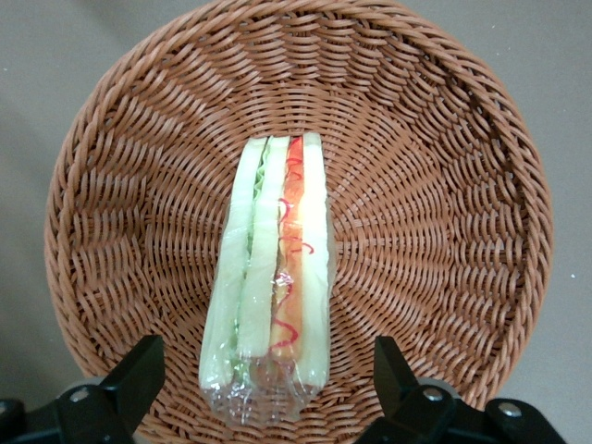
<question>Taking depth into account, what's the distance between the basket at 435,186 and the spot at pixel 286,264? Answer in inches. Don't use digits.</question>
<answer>Five inches.</answer>
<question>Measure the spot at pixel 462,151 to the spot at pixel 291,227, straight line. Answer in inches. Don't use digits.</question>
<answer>Five inches.</answer>
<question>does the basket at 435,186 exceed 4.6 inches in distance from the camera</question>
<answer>Yes.</answer>
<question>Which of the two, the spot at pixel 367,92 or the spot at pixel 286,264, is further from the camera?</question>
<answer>The spot at pixel 367,92.</answer>
